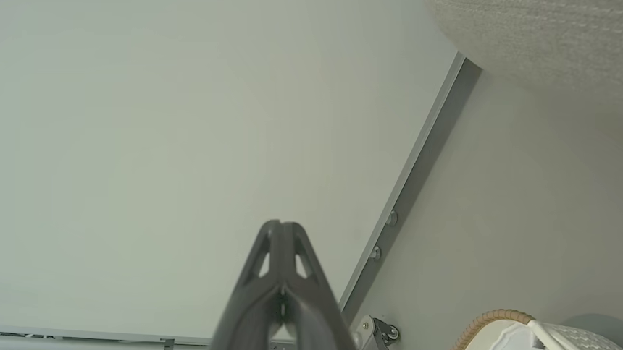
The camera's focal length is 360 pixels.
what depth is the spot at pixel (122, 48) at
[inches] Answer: 20.8
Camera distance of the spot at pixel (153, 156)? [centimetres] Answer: 61.4
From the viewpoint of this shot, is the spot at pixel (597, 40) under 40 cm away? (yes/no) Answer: Yes.
